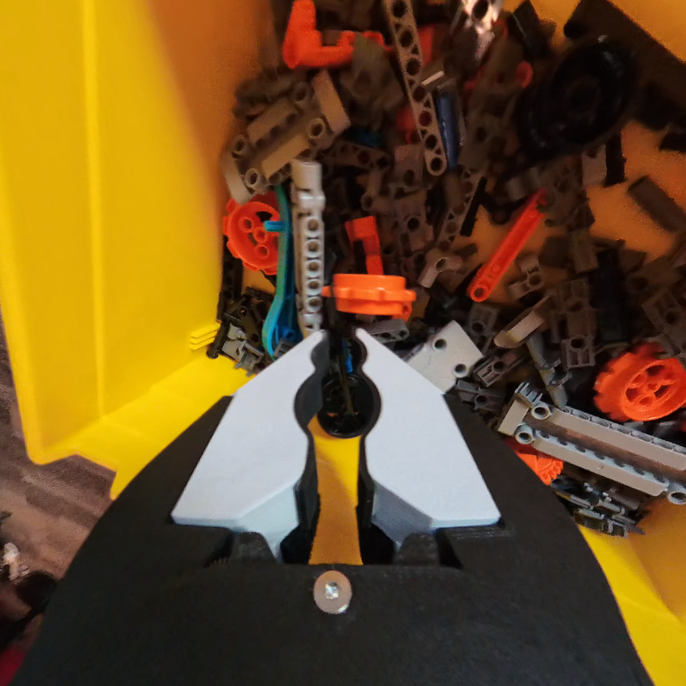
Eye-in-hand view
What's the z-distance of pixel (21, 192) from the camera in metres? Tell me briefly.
The range from the camera to pixel (21, 192) is 0.091 meters.
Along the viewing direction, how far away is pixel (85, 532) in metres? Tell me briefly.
The distance between the lens and pixel (85, 532) is 1.676 meters.
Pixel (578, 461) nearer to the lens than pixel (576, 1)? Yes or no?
no
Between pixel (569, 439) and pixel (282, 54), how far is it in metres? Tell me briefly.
The 3D distance between pixel (282, 54) and pixel (569, 439) comes to 0.206 meters.
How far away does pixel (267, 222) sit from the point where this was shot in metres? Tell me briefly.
The estimated depth of pixel (267, 222) from the camera is 0.145 meters.
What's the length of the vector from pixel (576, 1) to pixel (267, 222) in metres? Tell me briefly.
Measured in 3D, the distance from pixel (576, 1) to pixel (267, 222) is 0.124 meters.
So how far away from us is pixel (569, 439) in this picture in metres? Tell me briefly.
The z-distance from the camera to pixel (569, 439) is 0.154 meters.
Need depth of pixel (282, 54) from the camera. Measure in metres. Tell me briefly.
Looking through the camera, pixel (282, 54) is about 0.135 meters away.
